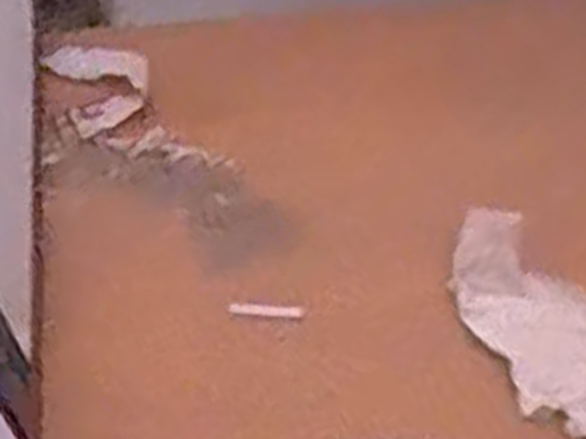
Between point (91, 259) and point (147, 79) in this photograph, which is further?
point (147, 79)

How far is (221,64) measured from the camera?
0.701 metres

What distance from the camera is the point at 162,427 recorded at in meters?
0.544

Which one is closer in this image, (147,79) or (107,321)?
(107,321)

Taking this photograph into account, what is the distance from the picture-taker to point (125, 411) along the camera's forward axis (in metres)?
0.548

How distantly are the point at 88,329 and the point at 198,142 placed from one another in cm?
13.7

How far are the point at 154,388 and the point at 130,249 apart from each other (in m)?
0.084

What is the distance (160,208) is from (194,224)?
0.020m

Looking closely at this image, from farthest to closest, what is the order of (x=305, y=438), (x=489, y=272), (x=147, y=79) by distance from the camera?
(x=147, y=79), (x=489, y=272), (x=305, y=438)

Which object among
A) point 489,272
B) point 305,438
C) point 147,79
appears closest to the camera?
point 305,438

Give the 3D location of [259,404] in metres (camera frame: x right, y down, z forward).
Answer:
(-0.016, 0.085, 0.558)

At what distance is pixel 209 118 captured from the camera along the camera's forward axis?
26.52 inches

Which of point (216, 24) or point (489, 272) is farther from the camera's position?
point (216, 24)

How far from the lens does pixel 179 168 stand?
0.650m

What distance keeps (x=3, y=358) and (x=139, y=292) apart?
8.4 cm

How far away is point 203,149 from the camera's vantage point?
66.0 cm

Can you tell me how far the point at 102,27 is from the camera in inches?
27.95

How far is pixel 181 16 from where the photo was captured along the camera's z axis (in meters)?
0.716

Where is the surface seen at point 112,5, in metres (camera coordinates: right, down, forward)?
(-0.108, -0.128, 0.720)

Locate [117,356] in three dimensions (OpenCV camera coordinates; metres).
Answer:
(-0.083, 0.065, 0.564)

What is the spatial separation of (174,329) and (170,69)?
178mm

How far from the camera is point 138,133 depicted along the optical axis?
2.165ft

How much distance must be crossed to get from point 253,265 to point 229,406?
0.085 m
